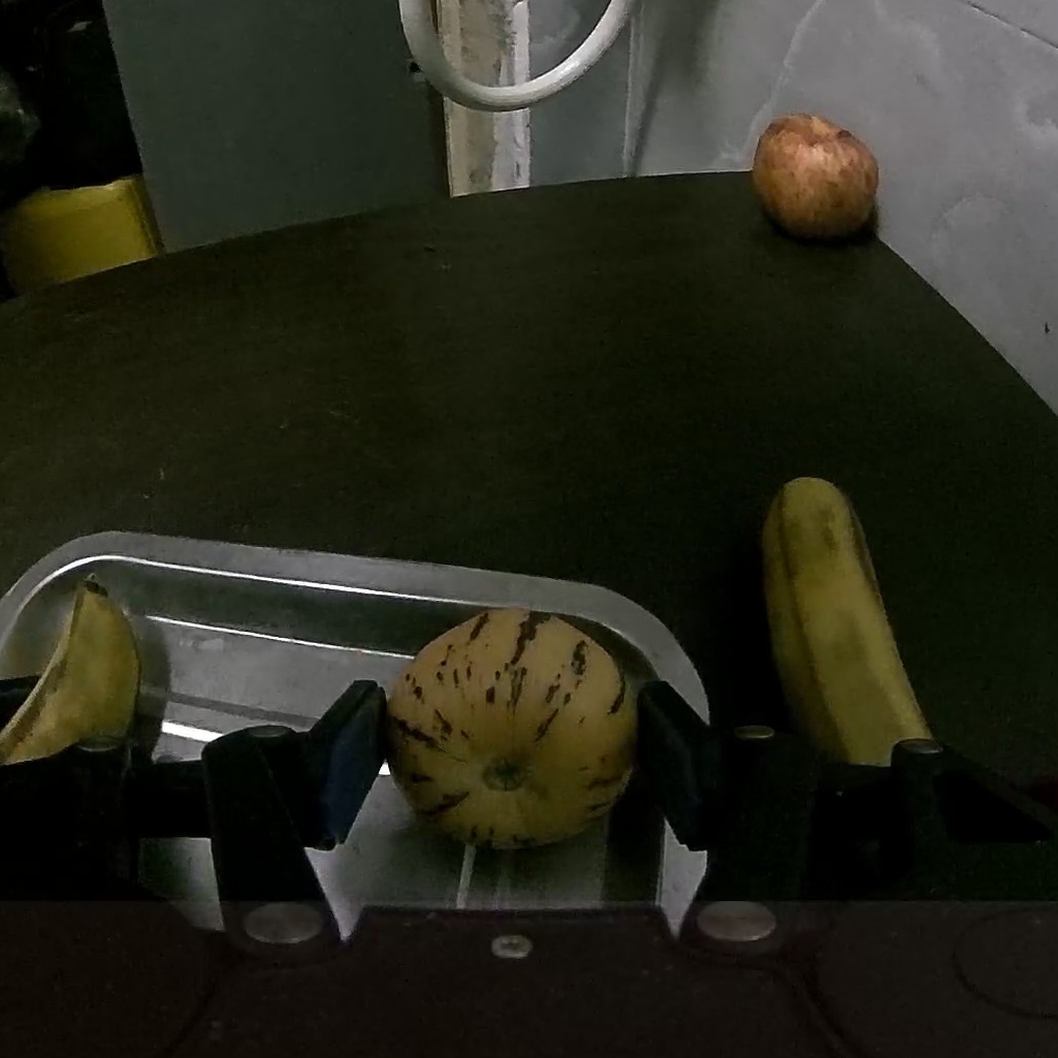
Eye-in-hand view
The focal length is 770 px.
The breadth of the tan fruit near x=511, y=717 is about 4 centimeters.
The distance from the camera to the tan fruit near x=511, y=717 comes out to 13 centimeters.
